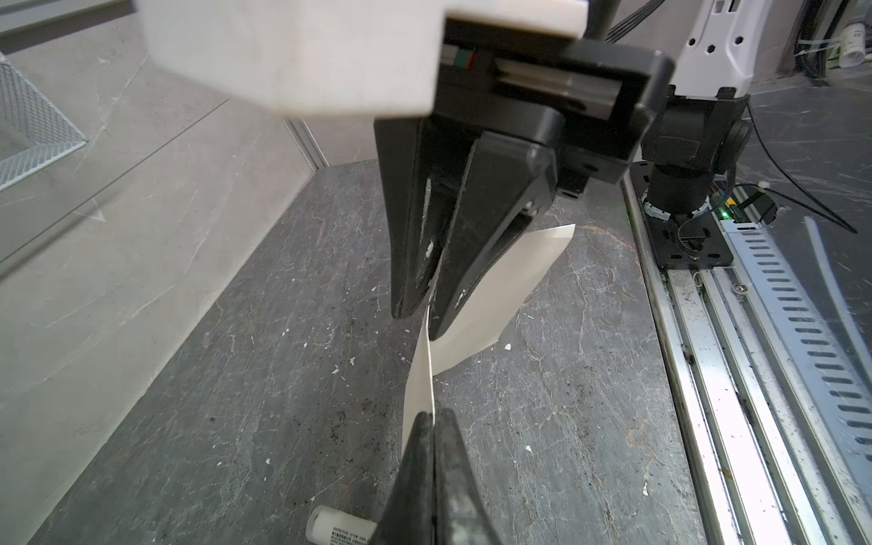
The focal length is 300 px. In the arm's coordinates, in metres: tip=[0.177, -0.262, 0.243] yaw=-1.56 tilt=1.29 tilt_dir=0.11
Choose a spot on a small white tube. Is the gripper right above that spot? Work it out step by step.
Small white tube: pixel (334, 527)
Where the gripper would land: (432, 434)
Gap right in the image ≈ -0.160 m
Gap up in the image ≈ 0.009 m (as if seen from straight overhead; perspective puts the point's pixel below the landing spot)
Image right, in the arm's axes = (cos(yaw), sin(yaw)) = (cos(-1.56), sin(-1.56)) = (0.011, -1.000)
Image up, in the arm's axes = (-sin(yaw), cos(yaw)) = (1.000, 0.011)
Move = gap right × image right + gap up × image up = -0.160 × (0.011, -1.000) + 0.009 × (1.000, 0.011) = (0.007, 0.160) m
Goal = tip + move = (0.177, -0.262) + (0.007, 0.160) = (0.184, -0.102) m
Length of the move = √(0.007² + 0.160²) = 0.160 m
Lined up (within 0.02 m)? 0.160 ≥ 0.02, so no
